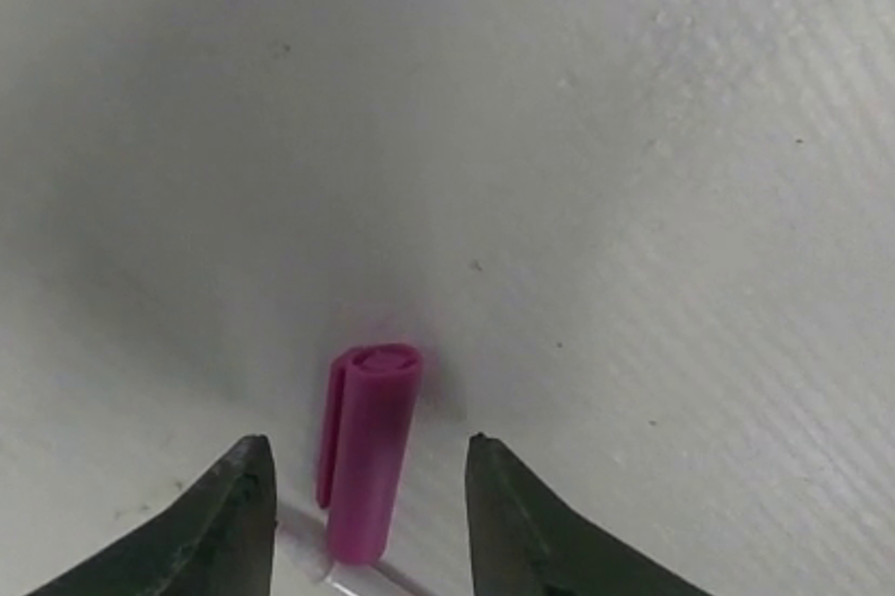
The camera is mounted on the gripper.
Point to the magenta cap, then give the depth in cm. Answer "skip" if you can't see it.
x=368, y=443, 15 centimetres

